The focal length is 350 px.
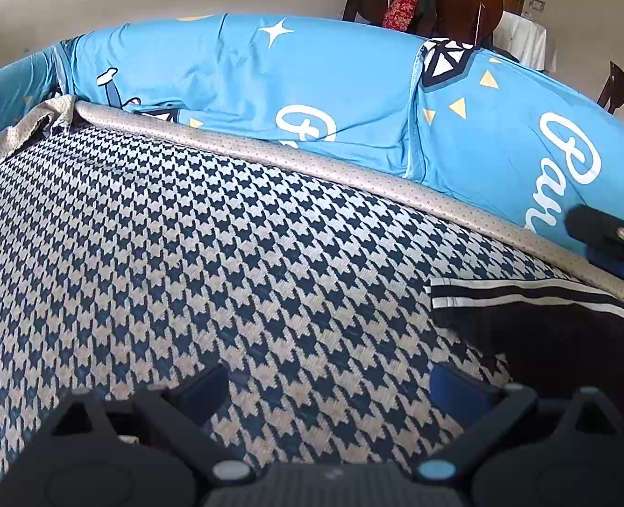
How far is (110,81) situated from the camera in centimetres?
48.6

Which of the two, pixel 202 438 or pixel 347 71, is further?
pixel 347 71

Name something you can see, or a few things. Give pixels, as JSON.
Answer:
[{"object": "black garment", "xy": [560, 338]}]

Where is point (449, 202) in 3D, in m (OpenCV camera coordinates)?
(0.139, -0.054, 0.334)

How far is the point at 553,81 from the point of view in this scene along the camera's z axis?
280 millimetres

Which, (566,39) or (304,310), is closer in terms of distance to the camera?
(304,310)

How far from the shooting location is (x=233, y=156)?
409 mm

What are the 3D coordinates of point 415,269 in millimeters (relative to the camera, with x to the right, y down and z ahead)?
(85, 12, 279)

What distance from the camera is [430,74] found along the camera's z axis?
0.315 meters

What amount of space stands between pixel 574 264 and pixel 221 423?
1.194 ft

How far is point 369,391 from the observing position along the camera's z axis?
0.204 metres

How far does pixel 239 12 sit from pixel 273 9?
0.551 ft

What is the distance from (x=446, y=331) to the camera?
0.776ft

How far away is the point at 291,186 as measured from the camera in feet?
1.170

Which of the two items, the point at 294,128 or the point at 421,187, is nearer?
the point at 421,187

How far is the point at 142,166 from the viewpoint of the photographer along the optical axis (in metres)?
0.385

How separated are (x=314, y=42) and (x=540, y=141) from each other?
271 mm

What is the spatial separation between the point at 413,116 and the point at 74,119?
0.567 m
